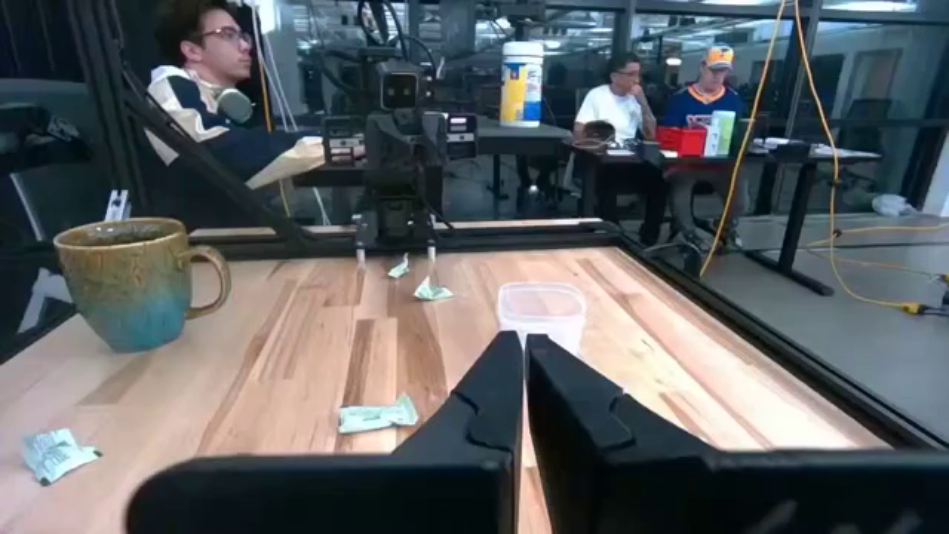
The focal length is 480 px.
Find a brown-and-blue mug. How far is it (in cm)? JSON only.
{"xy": [135, 279], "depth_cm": 42.3}
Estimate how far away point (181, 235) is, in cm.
45.1
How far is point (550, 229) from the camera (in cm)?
85.6
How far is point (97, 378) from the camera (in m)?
0.420
